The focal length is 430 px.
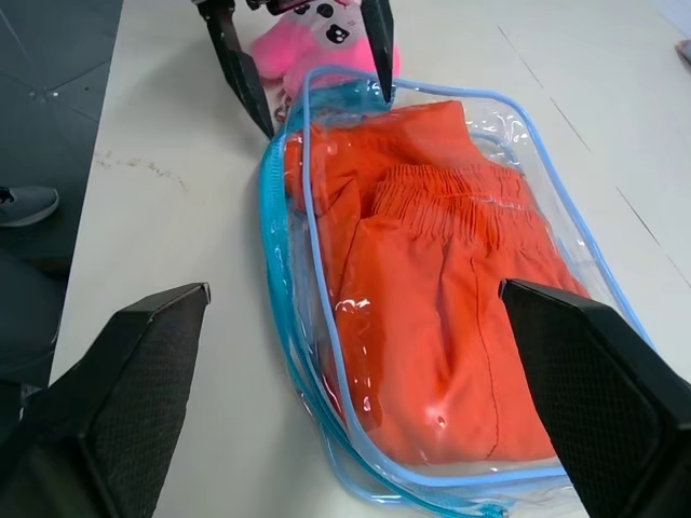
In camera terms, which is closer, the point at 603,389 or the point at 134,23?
the point at 603,389

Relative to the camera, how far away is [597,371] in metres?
0.067

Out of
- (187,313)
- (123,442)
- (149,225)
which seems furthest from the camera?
(149,225)

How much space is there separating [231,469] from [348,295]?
89mm

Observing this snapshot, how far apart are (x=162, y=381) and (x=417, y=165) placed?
0.208m

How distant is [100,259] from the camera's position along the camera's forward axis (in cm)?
22.5

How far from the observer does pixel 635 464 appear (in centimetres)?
6.0

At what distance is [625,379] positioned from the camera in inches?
2.41

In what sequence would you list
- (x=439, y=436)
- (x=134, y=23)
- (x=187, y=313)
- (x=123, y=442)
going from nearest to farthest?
(x=123, y=442)
(x=187, y=313)
(x=439, y=436)
(x=134, y=23)

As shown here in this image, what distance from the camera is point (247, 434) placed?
0.187 m

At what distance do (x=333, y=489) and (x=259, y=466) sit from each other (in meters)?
0.033

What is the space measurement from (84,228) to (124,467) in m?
0.209

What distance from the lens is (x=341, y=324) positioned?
0.617 feet

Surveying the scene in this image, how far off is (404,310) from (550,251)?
113 millimetres

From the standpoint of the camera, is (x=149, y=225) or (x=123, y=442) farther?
(x=149, y=225)

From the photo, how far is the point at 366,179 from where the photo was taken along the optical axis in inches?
9.69

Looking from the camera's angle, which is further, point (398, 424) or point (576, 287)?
point (576, 287)

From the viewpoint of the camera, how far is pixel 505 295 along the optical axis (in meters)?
0.103

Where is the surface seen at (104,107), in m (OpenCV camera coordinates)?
(-0.160, -0.102, 0.289)

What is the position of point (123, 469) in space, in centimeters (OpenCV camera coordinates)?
(-3.1, 3.1, 6.1)

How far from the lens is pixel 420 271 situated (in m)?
0.205

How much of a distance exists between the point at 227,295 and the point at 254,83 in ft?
0.389

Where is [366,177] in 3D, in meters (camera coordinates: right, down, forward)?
(0.016, -0.046, 0.247)
